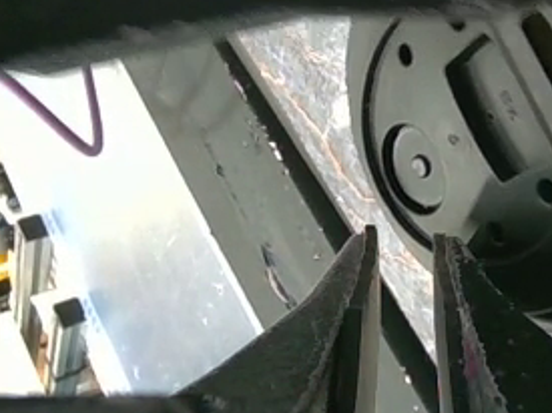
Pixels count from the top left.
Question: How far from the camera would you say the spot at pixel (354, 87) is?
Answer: Maybe 16.0 centimeters.

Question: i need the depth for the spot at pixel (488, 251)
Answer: I'd say 13.9 centimeters.

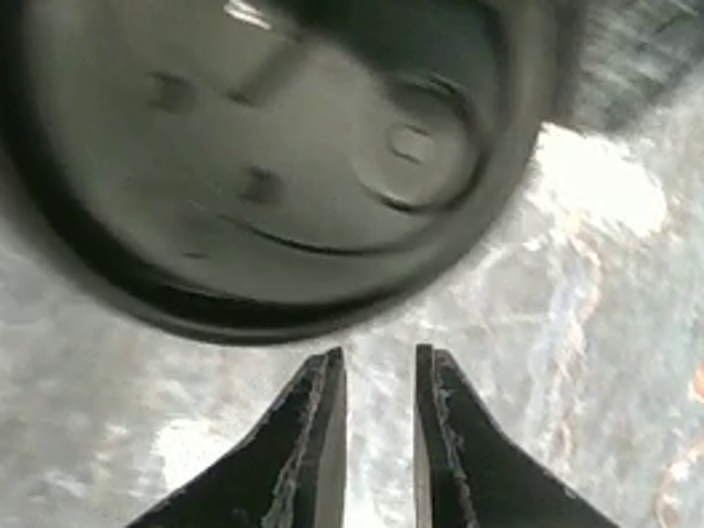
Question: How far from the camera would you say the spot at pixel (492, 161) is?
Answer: Maybe 14.4 centimeters.

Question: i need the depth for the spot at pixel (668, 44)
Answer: I'd say 11.0 centimeters.

